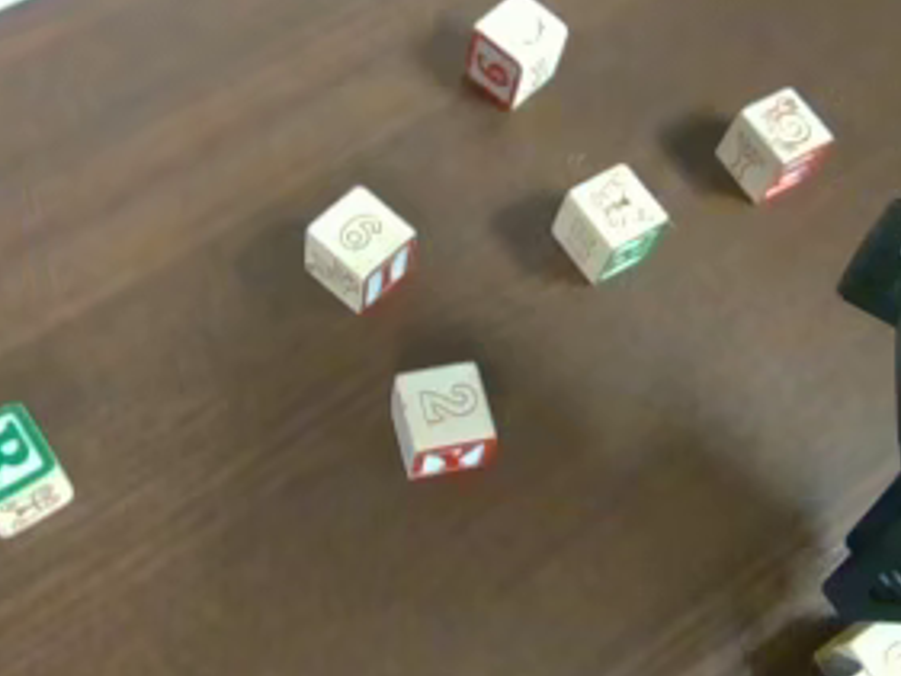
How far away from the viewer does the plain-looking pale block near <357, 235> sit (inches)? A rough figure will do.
Approximately 16 in
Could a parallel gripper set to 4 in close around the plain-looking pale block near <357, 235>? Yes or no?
Yes
